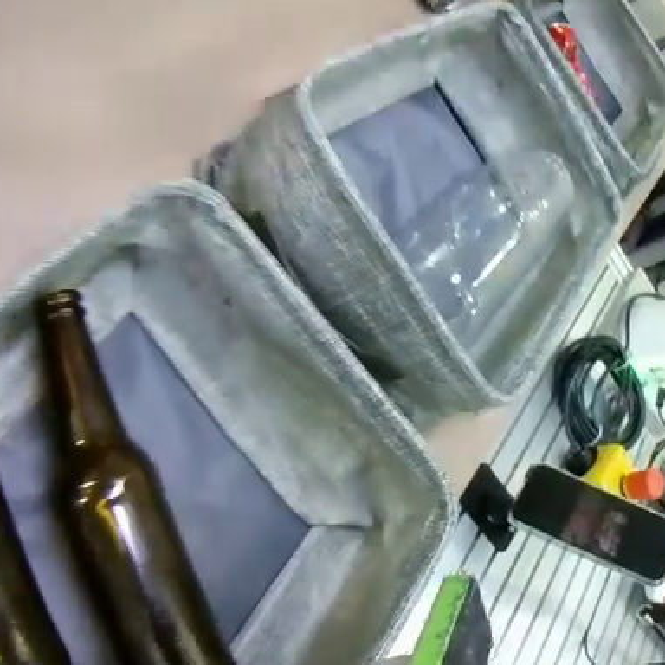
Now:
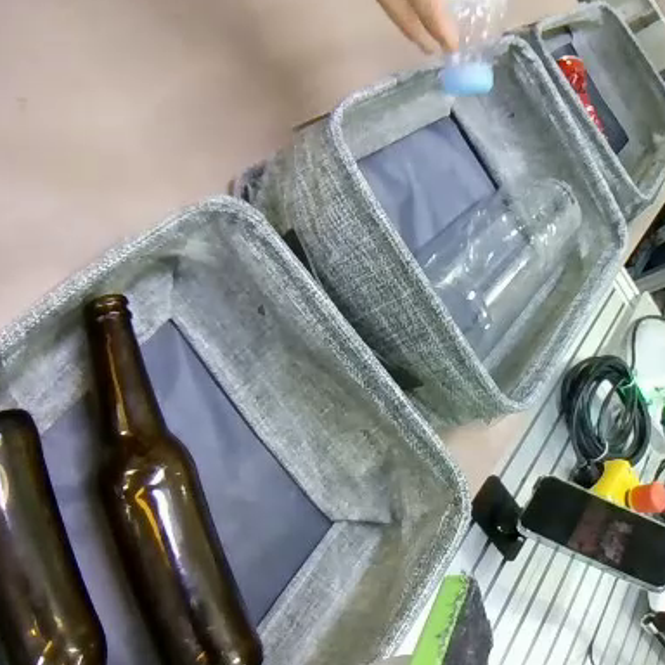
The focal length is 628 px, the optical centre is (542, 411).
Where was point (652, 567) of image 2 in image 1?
[648, 560]
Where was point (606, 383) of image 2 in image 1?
[600, 364]
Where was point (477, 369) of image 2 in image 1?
[461, 361]
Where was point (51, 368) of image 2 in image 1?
[2, 371]
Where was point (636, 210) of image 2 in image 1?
[631, 184]
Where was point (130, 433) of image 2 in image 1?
[87, 442]
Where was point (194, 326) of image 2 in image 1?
[156, 319]
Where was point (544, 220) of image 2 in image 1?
[534, 196]
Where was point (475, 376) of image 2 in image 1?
[460, 368]
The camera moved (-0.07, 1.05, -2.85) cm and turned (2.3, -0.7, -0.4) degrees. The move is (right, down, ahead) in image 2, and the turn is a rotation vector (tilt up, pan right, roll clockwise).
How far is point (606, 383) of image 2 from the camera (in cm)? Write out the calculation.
Match in image 1: (600, 364)
Lens distortion: small
Corrected for the turn = (600, 364) rotated by (-2.3, 0.7, 0.4) degrees = (608, 390)
Parallax in y = 390 - 383 = 7 px, too small to triangulate
Depth: about 86.0 cm
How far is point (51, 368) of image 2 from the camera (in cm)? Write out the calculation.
Match in image 1: (2, 371)
Lens distortion: too large to triangulate
Depth: about 24.4 cm
